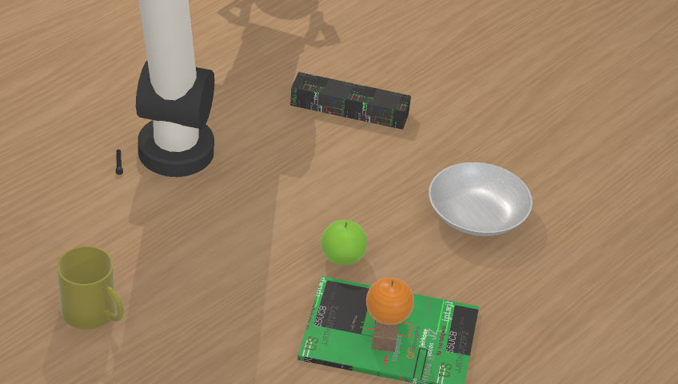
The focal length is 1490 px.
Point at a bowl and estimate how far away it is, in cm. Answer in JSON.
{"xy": [480, 198], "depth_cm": 244.8}
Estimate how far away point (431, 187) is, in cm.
240.8
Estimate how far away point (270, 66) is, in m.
2.677
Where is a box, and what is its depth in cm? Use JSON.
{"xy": [350, 100], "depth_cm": 255.7}
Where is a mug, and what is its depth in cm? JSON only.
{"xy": [91, 297], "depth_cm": 214.3}
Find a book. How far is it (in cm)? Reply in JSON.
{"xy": [419, 338], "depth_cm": 220.5}
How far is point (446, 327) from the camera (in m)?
2.224
